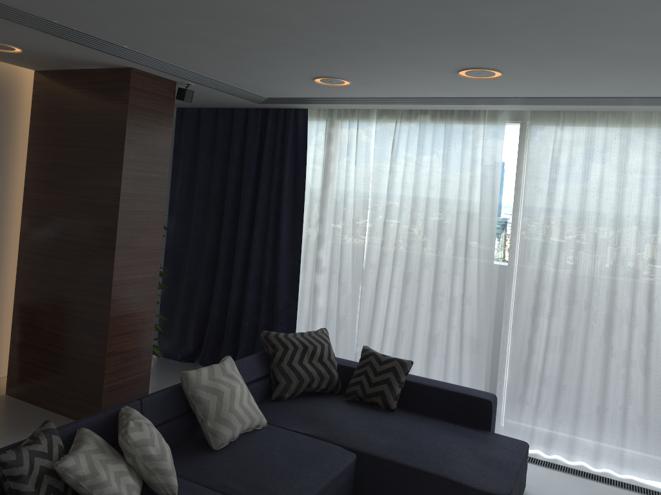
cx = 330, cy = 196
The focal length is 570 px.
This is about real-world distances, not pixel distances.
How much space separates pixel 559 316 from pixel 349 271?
69.2 inches

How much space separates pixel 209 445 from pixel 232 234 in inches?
103

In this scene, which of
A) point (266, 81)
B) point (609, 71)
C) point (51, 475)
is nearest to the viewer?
point (51, 475)

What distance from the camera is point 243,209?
544 cm

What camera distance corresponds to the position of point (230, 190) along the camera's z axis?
18.1 ft

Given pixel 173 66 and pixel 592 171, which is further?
pixel 592 171

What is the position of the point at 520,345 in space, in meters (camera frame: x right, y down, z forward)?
(1.45, 1.14, 4.35)

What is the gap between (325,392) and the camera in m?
4.18

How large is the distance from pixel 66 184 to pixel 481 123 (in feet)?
10.6

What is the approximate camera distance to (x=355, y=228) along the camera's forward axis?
5.03 metres

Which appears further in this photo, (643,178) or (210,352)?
(210,352)

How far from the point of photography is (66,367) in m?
4.17

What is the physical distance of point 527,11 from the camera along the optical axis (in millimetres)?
2218

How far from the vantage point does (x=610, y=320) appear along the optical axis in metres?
4.02

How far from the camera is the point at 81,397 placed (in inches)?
161

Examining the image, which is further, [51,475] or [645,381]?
[645,381]

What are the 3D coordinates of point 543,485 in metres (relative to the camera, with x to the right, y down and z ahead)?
(1.40, 1.90, 3.75)

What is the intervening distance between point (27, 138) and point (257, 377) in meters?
2.67

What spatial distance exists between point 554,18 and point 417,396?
279 centimetres

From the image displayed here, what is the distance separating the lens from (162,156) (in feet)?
14.2

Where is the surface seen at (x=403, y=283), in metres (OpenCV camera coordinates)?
(0.61, 0.73, 4.78)

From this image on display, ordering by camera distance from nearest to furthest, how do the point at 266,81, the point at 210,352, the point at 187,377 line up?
the point at 187,377 → the point at 266,81 → the point at 210,352

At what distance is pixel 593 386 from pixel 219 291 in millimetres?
3331
